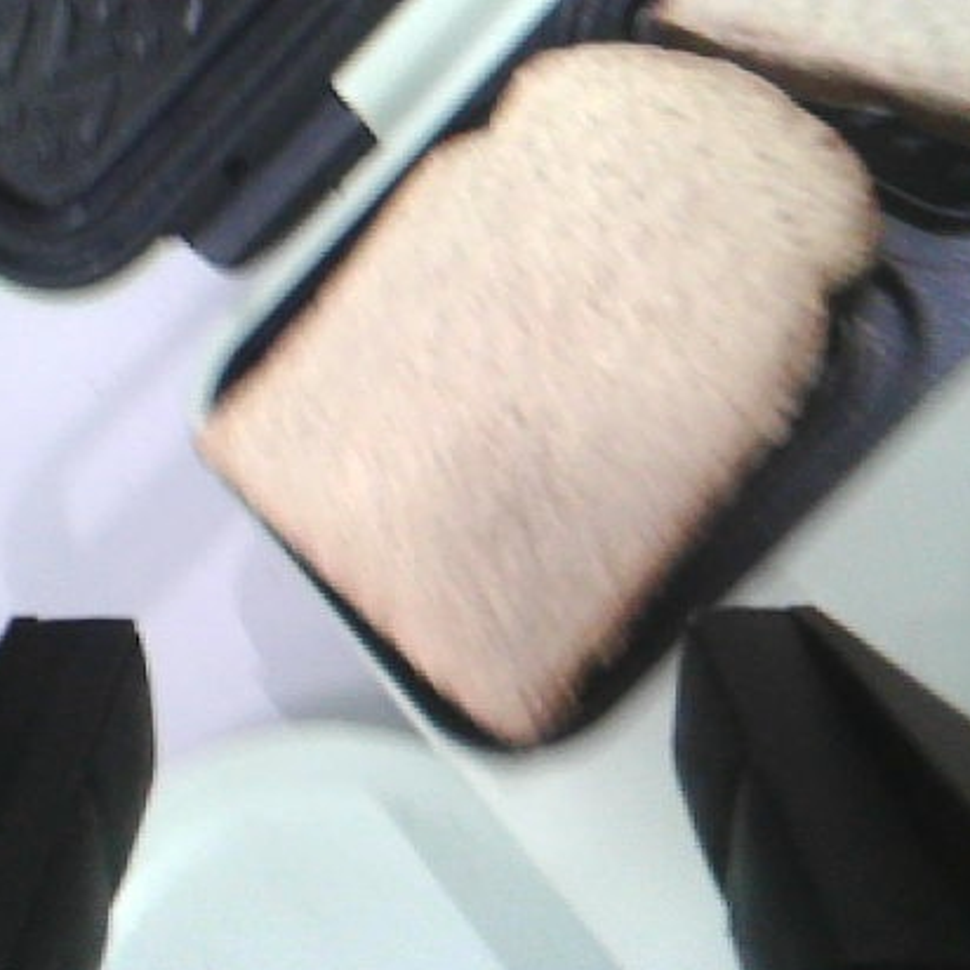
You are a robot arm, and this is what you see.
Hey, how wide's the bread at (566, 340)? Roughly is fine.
~13 cm

